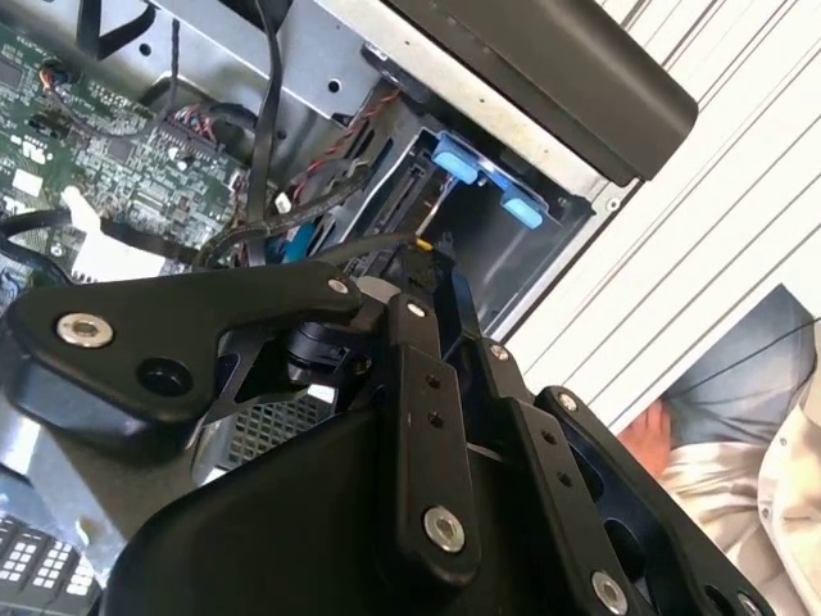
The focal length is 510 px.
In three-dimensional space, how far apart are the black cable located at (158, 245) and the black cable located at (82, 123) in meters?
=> about 0.136 metres
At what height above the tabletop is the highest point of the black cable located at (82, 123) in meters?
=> about 0.033 metres
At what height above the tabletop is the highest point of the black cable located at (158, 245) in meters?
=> about 0.132 metres
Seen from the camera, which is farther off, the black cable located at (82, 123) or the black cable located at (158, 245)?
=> the black cable located at (82, 123)
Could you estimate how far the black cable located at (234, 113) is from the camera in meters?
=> about 0.277 metres
